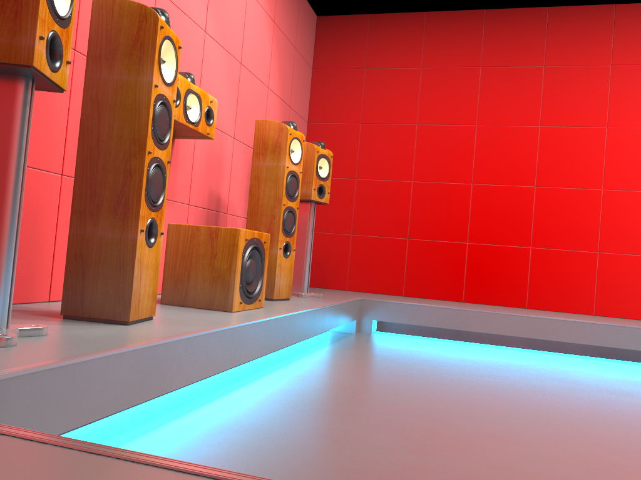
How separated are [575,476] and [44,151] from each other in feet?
6.73

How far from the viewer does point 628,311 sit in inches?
169

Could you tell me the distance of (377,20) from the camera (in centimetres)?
497

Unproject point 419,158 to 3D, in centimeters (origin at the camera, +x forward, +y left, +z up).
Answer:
(480, -85, 71)

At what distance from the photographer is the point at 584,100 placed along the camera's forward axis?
4468 mm

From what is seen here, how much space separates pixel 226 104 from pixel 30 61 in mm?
2271

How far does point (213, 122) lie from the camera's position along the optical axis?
285 cm

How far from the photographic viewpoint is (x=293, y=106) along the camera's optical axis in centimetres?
471

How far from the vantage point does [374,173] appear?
4.90 meters

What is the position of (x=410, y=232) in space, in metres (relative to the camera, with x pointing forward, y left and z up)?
(4.79, -0.77, 0.07)

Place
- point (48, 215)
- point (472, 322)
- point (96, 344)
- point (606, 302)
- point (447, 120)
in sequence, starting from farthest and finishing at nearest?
1. point (447, 120)
2. point (606, 302)
3. point (472, 322)
4. point (48, 215)
5. point (96, 344)

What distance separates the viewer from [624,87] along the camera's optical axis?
4.39 meters

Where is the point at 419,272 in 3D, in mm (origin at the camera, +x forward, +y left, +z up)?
(4745, -848, -281)

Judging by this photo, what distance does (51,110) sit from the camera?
211cm

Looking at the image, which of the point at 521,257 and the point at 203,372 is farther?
the point at 521,257

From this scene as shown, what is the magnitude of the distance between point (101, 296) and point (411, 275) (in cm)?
336

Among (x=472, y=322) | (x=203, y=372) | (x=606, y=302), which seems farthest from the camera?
(x=606, y=302)

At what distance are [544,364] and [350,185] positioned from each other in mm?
2311

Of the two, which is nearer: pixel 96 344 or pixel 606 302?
pixel 96 344

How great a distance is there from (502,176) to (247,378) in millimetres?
3161

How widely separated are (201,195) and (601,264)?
10.3 ft

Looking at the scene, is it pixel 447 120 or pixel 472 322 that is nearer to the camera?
pixel 472 322

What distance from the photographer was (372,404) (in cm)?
201
